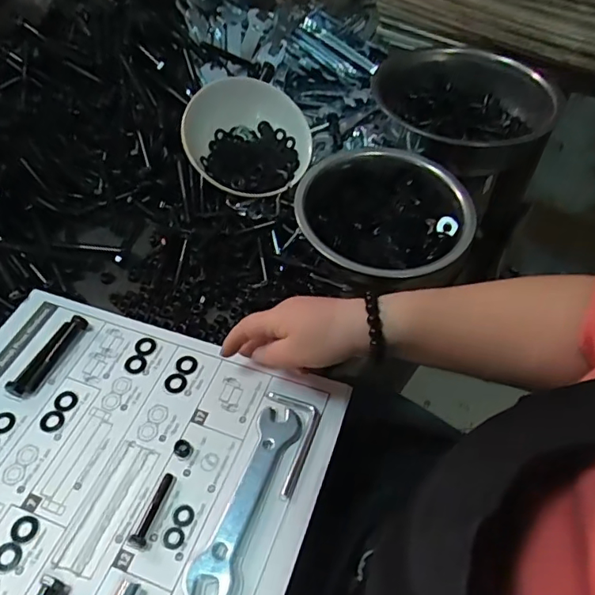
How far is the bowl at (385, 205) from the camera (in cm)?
55.6
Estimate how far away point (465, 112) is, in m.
0.632
